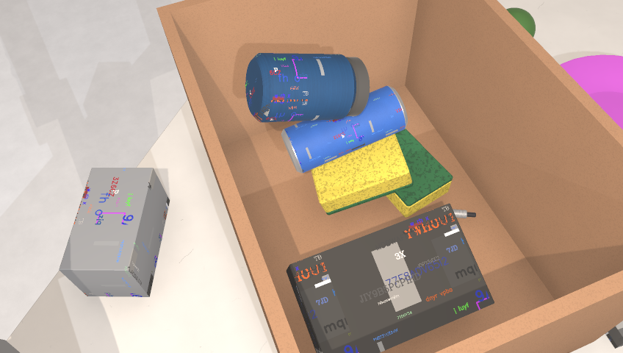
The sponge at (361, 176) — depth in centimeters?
Around 58 cm.
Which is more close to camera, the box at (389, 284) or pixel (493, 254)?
The box at (389, 284).
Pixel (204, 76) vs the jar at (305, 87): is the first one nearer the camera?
No.
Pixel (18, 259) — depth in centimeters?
Around 136 cm.
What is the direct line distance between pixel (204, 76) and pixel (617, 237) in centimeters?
Around 43 cm.
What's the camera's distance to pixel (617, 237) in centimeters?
Around 43 cm.
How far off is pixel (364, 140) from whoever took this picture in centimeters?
Around 56 cm.
